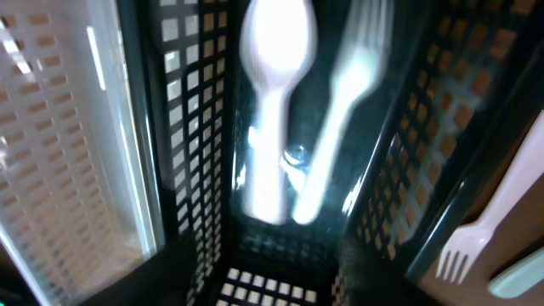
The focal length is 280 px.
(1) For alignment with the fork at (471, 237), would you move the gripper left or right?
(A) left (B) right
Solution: (B)
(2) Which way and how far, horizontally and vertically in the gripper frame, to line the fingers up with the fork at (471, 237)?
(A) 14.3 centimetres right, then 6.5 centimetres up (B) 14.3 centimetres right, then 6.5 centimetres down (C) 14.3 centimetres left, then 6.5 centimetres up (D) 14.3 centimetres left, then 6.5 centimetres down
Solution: (B)
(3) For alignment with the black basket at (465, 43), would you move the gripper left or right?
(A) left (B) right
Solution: (B)
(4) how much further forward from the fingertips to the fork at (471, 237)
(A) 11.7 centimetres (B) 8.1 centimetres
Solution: (B)
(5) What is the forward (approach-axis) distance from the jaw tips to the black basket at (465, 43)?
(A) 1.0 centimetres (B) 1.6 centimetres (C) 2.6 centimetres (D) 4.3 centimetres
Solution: (D)
